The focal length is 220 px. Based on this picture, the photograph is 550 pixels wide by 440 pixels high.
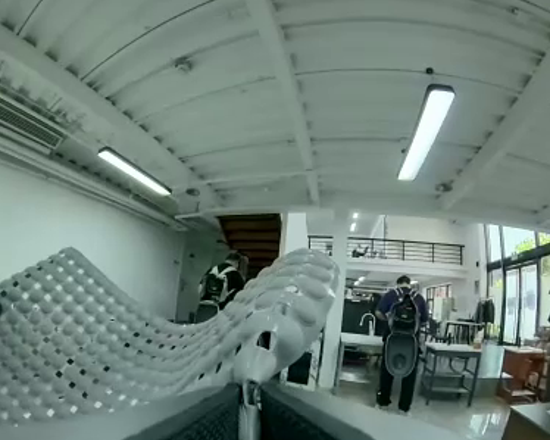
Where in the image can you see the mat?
(106, 331)

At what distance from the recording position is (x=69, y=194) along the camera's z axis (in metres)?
2.567

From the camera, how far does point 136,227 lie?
3.745 metres

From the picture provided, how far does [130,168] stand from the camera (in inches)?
89.19

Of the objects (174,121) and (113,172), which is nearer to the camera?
(174,121)

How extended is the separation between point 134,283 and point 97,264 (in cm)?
87.8

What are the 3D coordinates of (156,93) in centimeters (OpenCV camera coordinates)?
(-101.6, -119.1, 179.9)

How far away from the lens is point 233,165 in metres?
2.936

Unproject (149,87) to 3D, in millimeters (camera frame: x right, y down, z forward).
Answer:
(-1052, -1222, 1726)

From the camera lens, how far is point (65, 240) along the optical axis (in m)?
2.432

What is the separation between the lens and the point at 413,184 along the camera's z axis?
110.15 inches

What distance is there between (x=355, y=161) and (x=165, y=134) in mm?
2162

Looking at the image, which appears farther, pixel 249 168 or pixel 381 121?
pixel 249 168

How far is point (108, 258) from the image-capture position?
310.1 centimetres

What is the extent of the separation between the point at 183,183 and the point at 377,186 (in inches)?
105.82

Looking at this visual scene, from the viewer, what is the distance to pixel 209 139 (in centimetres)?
243.5

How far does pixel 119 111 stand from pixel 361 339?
3.845 m

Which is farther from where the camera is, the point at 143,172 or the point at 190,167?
the point at 190,167
